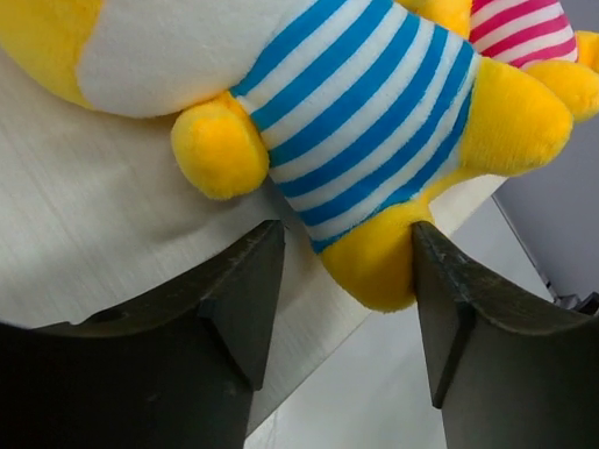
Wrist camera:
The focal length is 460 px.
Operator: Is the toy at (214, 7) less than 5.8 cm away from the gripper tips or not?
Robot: no
